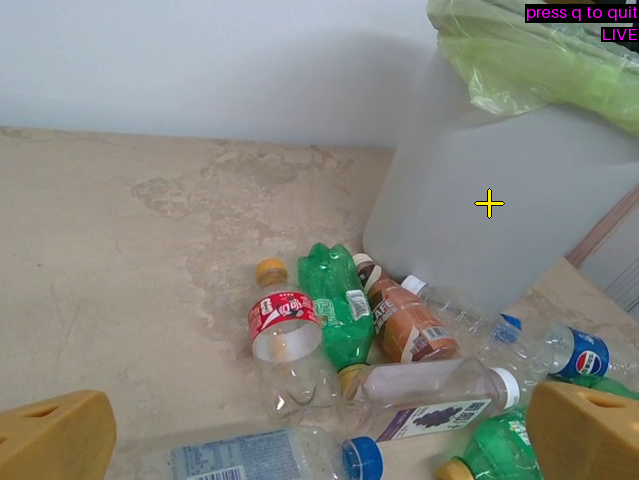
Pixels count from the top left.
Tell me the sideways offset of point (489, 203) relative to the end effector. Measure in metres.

0.164 m right

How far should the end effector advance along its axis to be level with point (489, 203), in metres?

around 0.304 m

